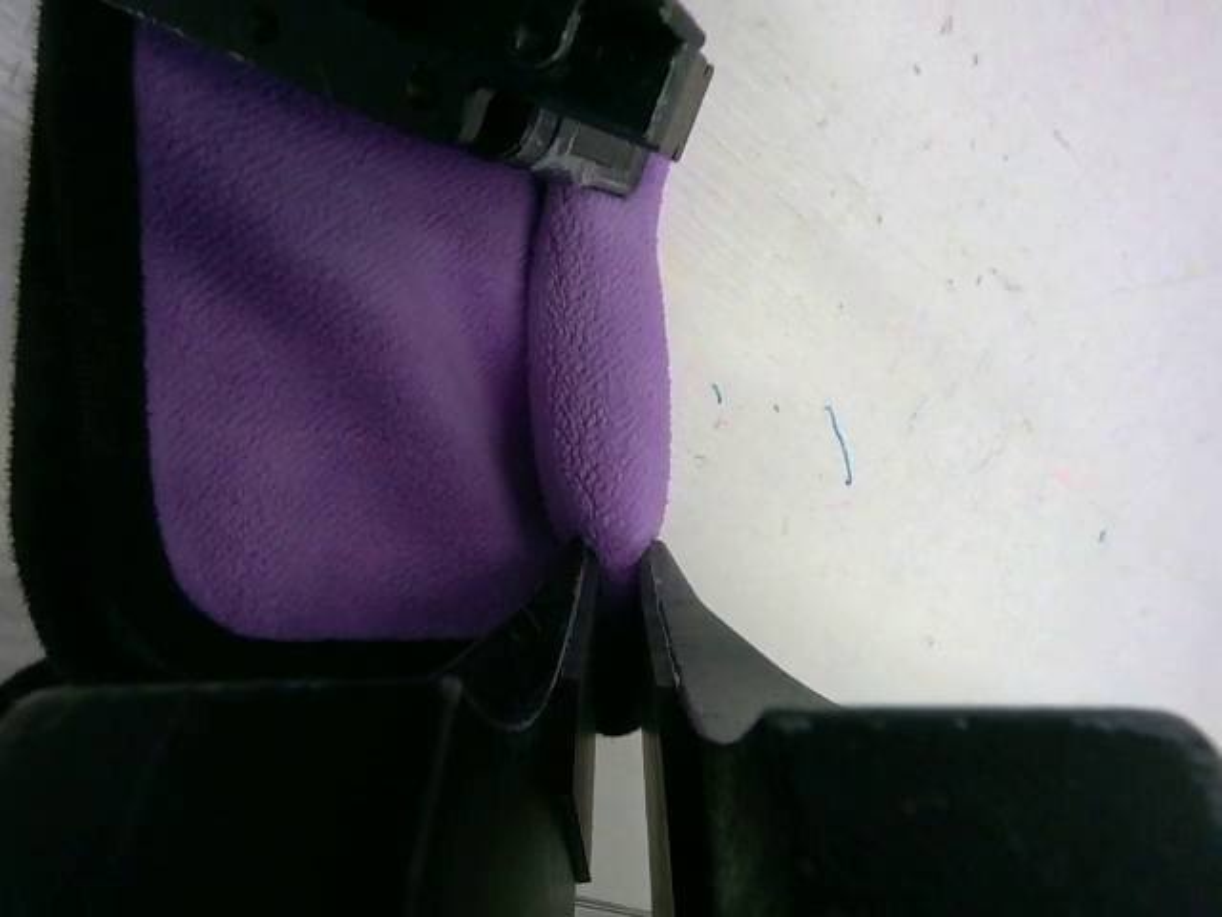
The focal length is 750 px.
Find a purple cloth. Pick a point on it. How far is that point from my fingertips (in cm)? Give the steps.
Where the fingertips would meet: at (619, 561), depth ≈ 14.9 cm
Purple cloth: at (405, 354), depth ≈ 14.2 cm
Ahead = object depth - fingertip depth = 14.2 - 14.9 = -0.7 cm
Right of the fingertips ≈ -4.0 cm
Down from the fingertips ≈ -4.0 cm
Straight-line distance = √(ahead² + right² + down²) = √((-0.7)² + (-4.0)² + (-4.0)²) = 5.7 cm
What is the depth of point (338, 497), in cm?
14.5
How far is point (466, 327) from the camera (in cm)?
14.6
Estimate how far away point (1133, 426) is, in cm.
28.2
